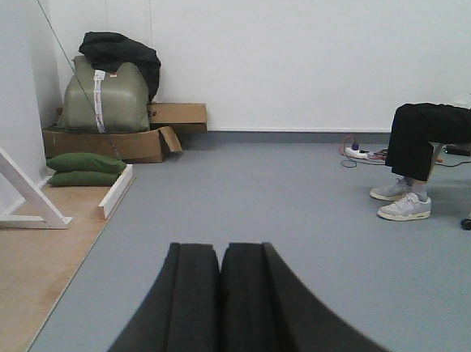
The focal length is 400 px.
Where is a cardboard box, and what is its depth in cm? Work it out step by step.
Position in the image: (185, 117)
Edge pixels: (177, 103), (177, 133)
Size in the image = 133 - 103 = 30 px
Real size ≈ 22.6 cm
Distance = focal length × real size / size in the image = 400 × 22.6 / 30 = 301.3 cm
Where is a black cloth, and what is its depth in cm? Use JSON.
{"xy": [108, 49], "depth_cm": 291.0}
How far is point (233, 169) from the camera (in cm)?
280.7
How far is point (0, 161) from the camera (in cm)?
186.6
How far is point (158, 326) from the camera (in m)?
0.091
